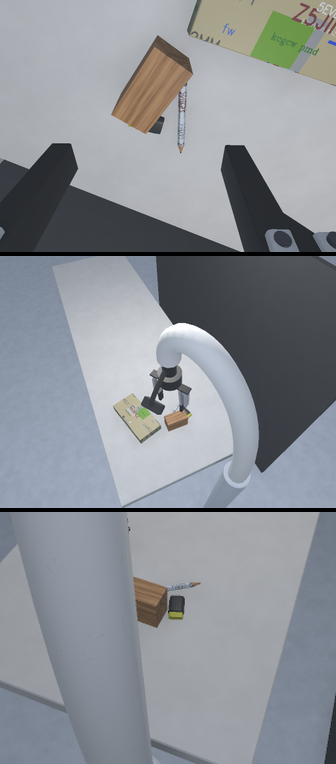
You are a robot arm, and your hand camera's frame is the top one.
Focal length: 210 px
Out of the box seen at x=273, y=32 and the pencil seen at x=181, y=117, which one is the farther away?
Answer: The pencil
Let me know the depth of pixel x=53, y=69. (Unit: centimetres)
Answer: 24.3 cm
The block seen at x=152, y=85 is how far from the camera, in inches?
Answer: 7.7 in
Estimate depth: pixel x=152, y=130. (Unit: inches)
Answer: 10.7 in
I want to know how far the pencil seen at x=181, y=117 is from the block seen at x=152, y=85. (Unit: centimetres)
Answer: 7.9 cm
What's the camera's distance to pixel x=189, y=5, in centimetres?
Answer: 20.7 cm
